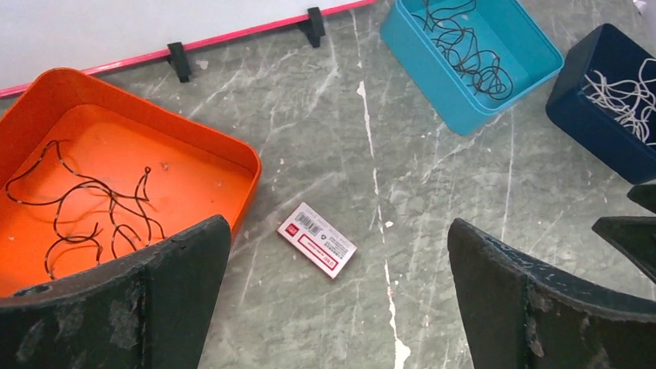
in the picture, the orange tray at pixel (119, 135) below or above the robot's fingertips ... above
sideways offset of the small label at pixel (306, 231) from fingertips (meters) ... left: 0.038
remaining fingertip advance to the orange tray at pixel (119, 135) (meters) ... 0.164
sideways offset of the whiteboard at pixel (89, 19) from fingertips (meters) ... left: 0.227
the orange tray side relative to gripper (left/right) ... left
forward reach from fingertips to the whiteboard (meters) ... 0.230
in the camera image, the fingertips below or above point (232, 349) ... above
